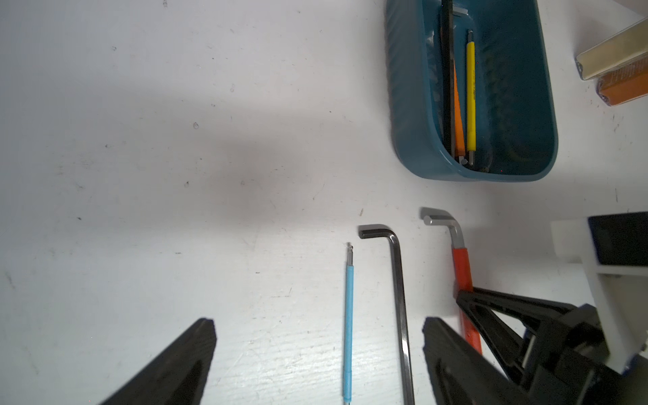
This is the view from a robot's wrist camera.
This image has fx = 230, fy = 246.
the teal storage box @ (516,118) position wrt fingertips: 225 mm right; 47 mm up; 207 mm forward
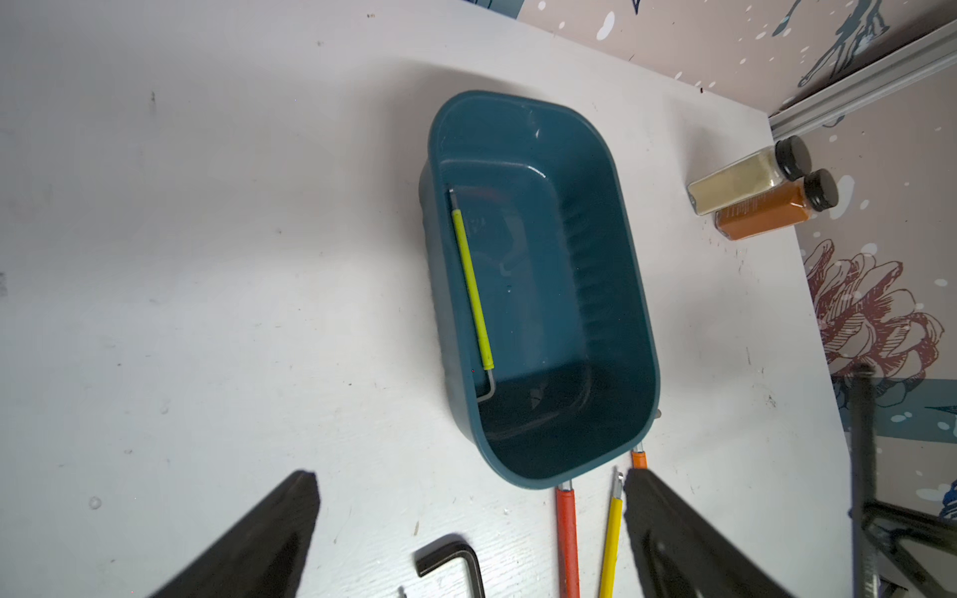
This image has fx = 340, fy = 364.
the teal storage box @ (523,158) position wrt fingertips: 47 mm right; 52 mm up; 263 mm forward
